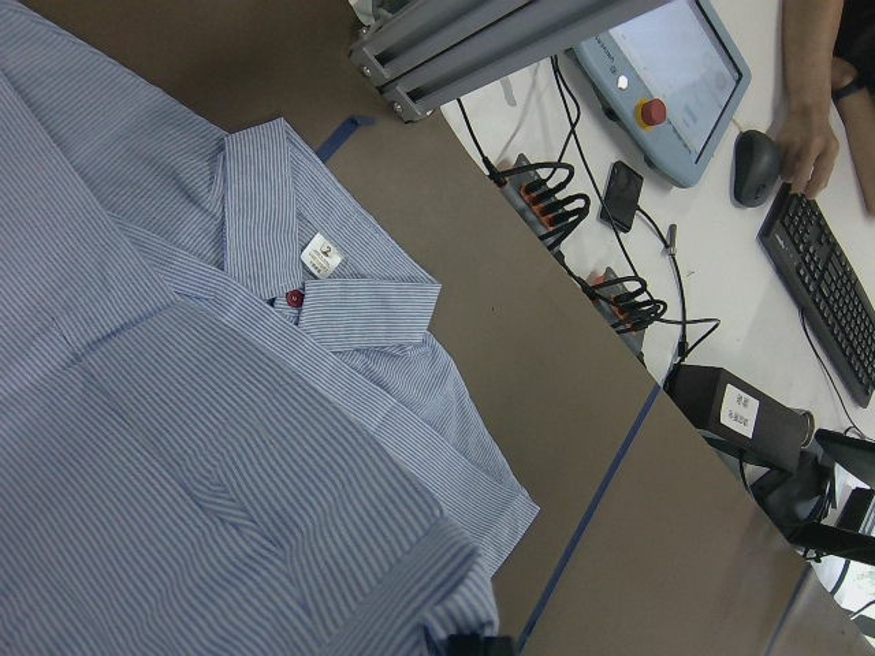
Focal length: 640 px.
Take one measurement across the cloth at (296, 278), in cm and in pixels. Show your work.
Physical size ≈ 47.5 cm
Edges: (65, 33), (528, 523)
Size in pixels = sqrt((528 - 65)^2 + (523 - 33)^2) = 674 px
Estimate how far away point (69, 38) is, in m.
0.353
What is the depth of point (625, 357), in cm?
62.7
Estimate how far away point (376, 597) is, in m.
0.207
